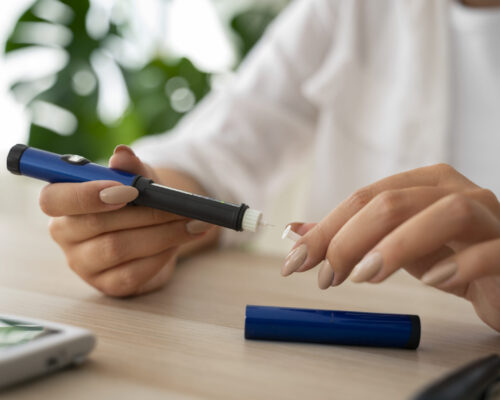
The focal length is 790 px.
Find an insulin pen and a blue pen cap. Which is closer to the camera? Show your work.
Insulin pen: at (143, 184), depth: about 41.1 cm
Blue pen cap: at (331, 327), depth: about 36.9 cm
Compare the depths: 36.9 < 41.1
Closer to the camera: blue pen cap
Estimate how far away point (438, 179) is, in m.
0.396
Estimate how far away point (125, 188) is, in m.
0.403
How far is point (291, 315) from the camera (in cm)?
37.2
